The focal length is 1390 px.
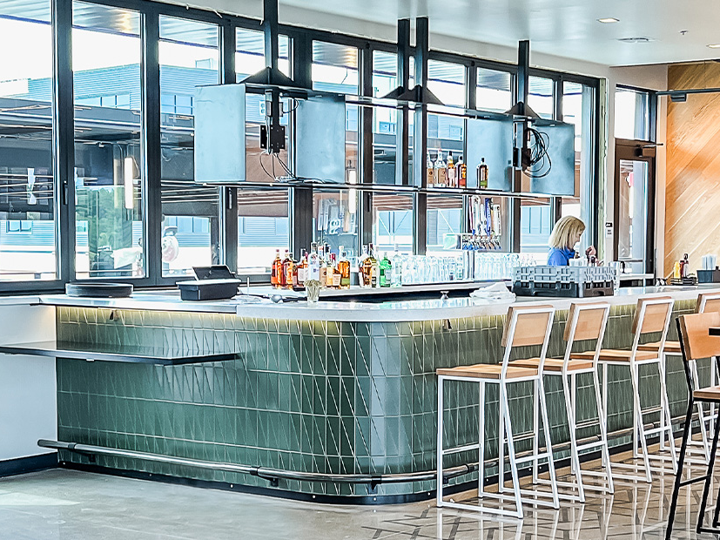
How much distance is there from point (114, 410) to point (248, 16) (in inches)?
106

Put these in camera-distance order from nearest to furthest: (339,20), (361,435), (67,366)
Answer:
(361,435), (67,366), (339,20)

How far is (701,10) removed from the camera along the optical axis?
27.2 feet

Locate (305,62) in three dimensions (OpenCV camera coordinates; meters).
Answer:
(-0.34, -1.31, 8.83)

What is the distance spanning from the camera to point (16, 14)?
7.36 metres

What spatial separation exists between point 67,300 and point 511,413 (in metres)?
2.32

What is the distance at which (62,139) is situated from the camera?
7.50m

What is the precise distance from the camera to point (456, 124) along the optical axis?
34.0 feet

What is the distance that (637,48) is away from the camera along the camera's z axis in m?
10.0

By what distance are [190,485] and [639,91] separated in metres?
6.76

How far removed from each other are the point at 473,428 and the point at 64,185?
2.57 meters

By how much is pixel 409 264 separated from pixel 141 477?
244 cm

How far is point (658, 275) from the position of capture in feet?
35.0

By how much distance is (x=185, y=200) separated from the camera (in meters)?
8.27

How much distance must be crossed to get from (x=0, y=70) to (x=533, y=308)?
3158 millimetres

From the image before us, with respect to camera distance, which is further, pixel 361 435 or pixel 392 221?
pixel 392 221

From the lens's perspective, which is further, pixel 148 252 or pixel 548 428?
pixel 148 252

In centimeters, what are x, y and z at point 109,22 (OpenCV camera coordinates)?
(-139, -138, 785)

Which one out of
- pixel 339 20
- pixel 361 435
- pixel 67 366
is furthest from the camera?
pixel 339 20

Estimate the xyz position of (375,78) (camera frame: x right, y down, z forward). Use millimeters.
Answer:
(110, -1307, 9530)

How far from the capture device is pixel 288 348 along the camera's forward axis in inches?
252

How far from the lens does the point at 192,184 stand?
8250 mm
